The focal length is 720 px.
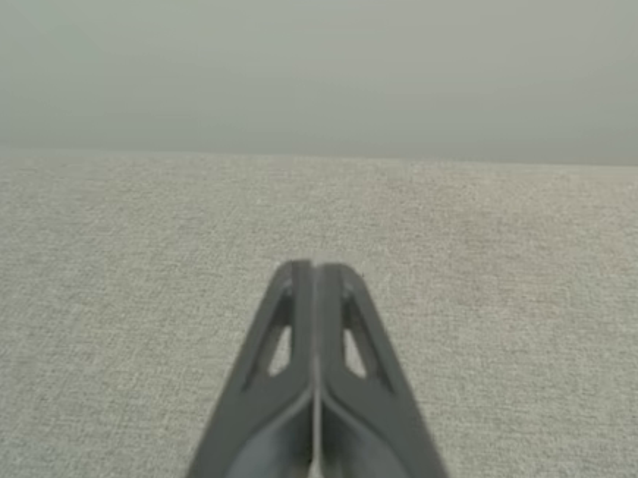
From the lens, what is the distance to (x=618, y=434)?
0.257 metres

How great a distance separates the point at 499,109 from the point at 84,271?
39.5 cm

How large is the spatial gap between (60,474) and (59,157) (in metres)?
0.263

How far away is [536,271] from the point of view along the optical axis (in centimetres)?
33.4

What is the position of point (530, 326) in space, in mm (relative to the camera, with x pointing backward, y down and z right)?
(-304, 36, 87)

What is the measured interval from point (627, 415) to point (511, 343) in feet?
0.163

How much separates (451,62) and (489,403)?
0.384 meters

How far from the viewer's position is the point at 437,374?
0.279 metres

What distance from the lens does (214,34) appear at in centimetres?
61.8

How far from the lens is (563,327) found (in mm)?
302

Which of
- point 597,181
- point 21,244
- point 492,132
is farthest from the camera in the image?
point 492,132

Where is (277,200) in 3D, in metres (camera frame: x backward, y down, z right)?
(-0.392, -0.021, -0.023)

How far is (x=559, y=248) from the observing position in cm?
35.2

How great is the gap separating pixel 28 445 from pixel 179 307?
84 millimetres

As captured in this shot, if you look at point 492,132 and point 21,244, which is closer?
point 21,244

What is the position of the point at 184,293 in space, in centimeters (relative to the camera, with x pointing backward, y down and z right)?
(-31.7, 2.4, -6.0)

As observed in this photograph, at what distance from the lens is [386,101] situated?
621 millimetres

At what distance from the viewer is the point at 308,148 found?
0.662 meters

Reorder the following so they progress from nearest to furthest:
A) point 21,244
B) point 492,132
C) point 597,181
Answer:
point 21,244 → point 597,181 → point 492,132

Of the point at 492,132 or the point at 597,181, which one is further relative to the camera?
the point at 492,132

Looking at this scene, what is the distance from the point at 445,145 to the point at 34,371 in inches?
17.23

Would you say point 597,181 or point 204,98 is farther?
point 204,98

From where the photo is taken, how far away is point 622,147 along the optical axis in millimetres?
603
